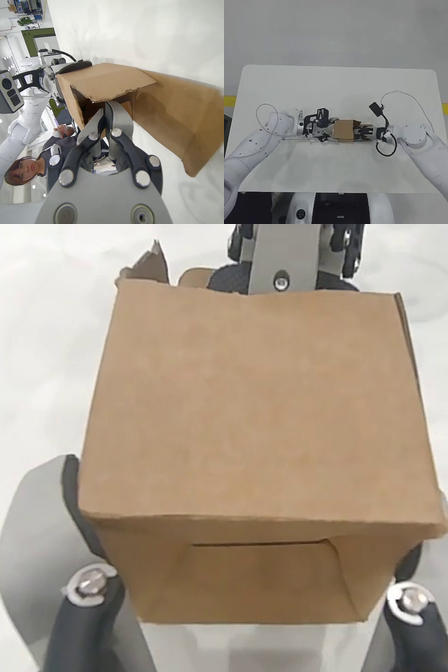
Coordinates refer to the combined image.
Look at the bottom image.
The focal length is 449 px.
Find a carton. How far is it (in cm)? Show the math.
Location: (259, 410)
Edge pixels: (83, 447), (430, 447)
Span in pixels = 430 - 83 = 347 px
Real span ≈ 7.7 cm
Distance from the camera = focal length * real span / span in pixels = 449 * 7.7 / 347 = 10.0 cm
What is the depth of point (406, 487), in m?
0.095
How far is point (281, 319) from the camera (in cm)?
11.9
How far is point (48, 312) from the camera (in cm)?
23.7
